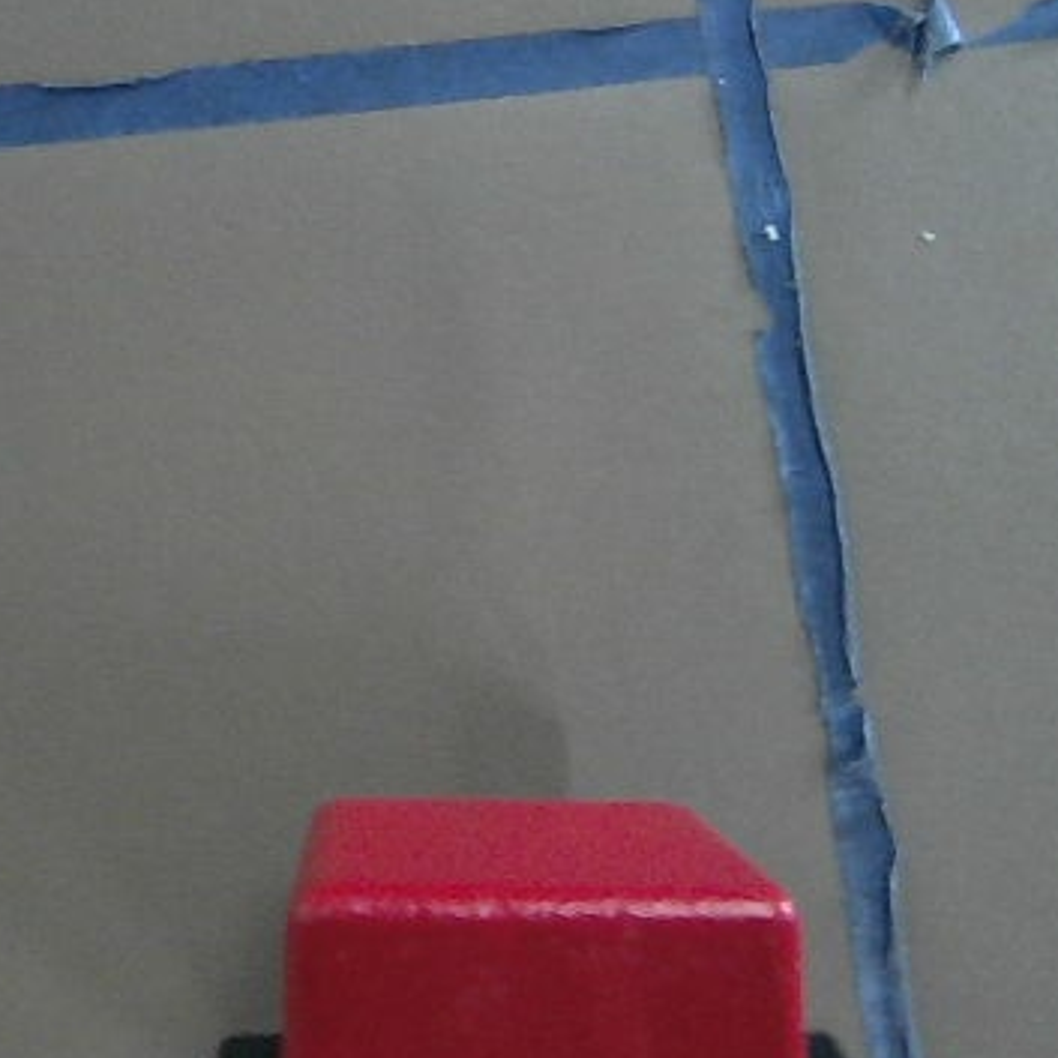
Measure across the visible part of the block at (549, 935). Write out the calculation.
Real span ≈ 5.1 cm
Edge pixels: (289, 935), (798, 935)
Span in the image = 798 − 289 = 509 px
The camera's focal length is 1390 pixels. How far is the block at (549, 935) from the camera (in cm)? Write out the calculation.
Distance from the camera = focal length × real span / span in the image = 1390 × 5.1 / 509 = 13.9 cm
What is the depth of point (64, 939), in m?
0.19
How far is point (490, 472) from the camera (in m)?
0.21
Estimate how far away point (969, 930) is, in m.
0.21
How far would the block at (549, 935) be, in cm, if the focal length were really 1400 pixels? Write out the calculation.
Distance from the camera = focal length × real span / span in the image = 1400 × 5.1 / 509 = 14.0 cm
